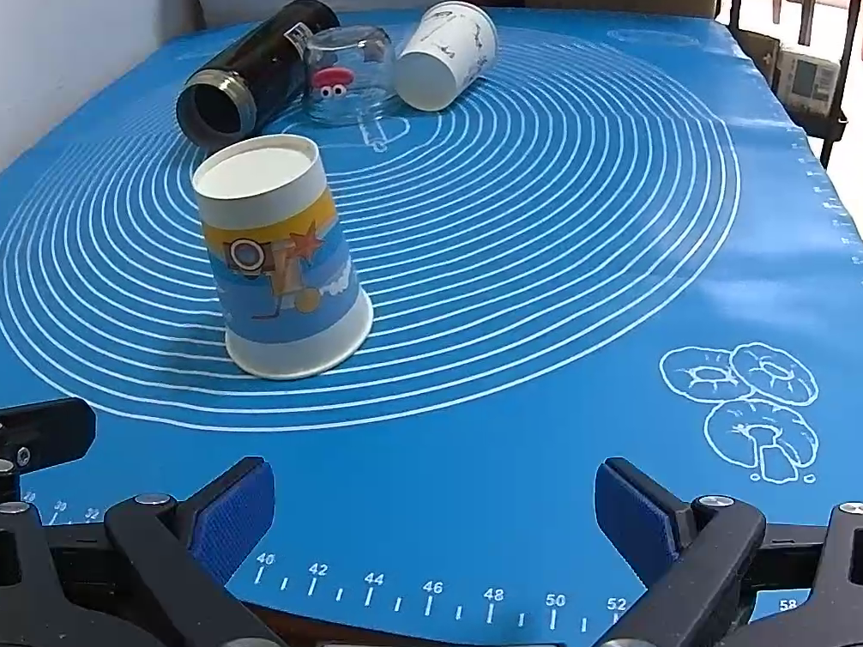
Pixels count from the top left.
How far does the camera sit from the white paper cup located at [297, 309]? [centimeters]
Roughly 24.7 centimeters.
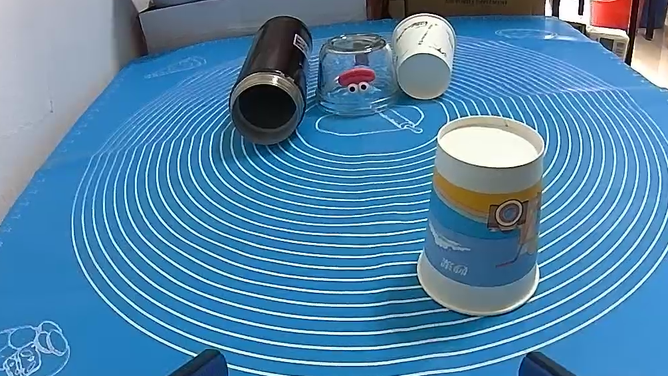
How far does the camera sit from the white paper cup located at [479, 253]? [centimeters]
Roughly 23.2 centimeters.
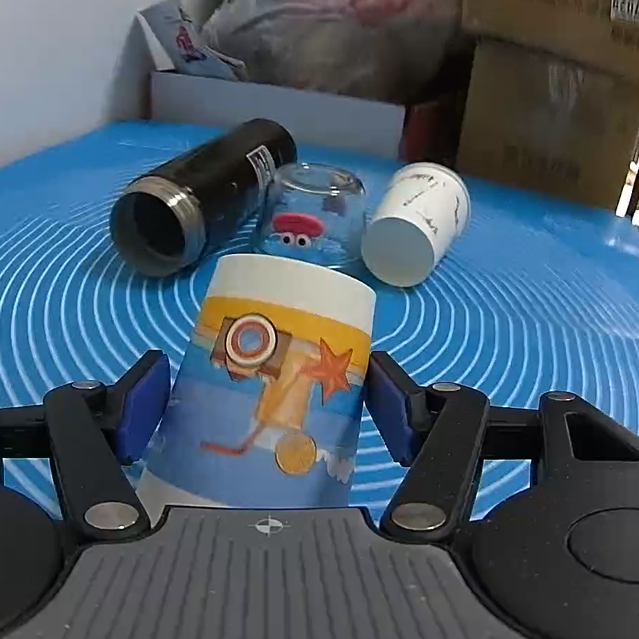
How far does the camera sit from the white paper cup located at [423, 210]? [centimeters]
Roughly 32.4 centimeters.
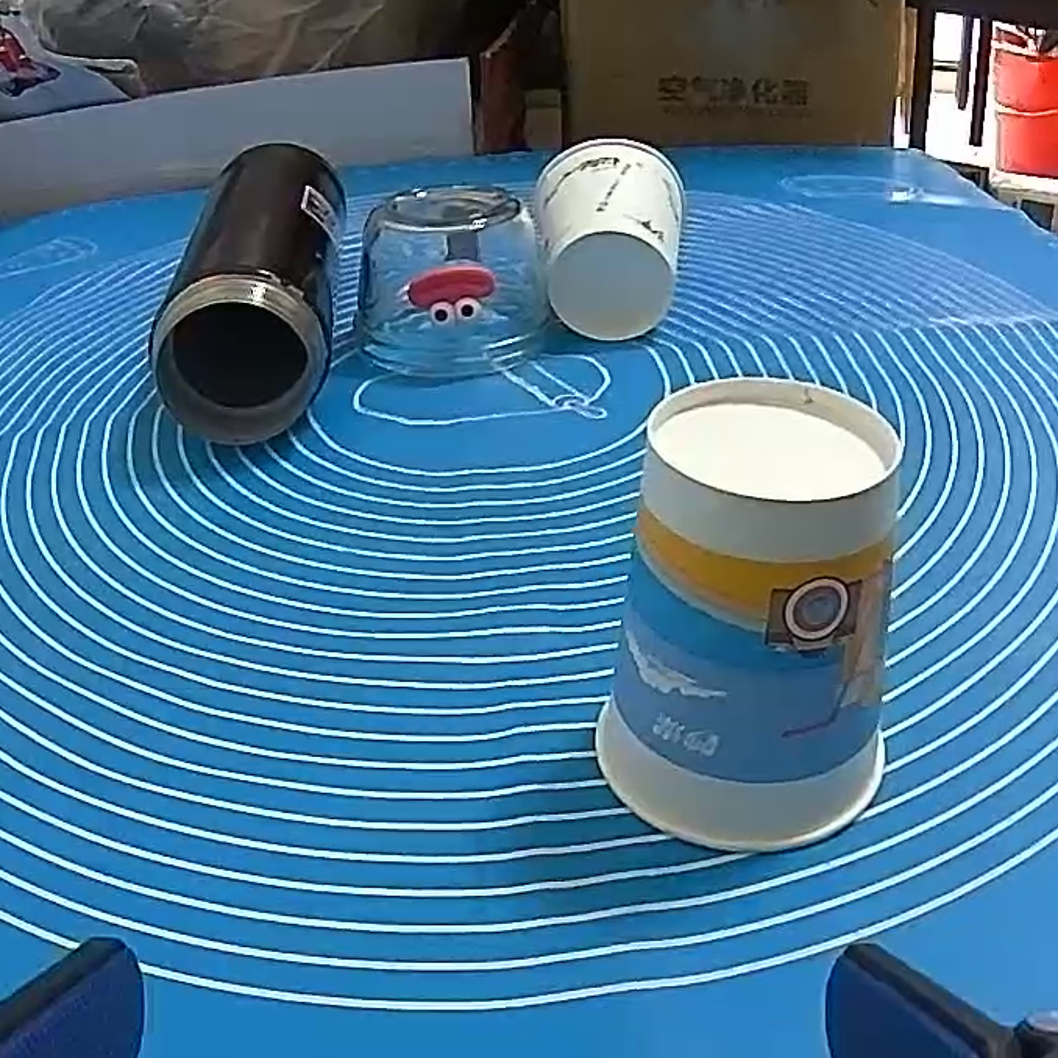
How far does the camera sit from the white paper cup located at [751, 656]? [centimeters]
Roughly 22.3 centimeters.
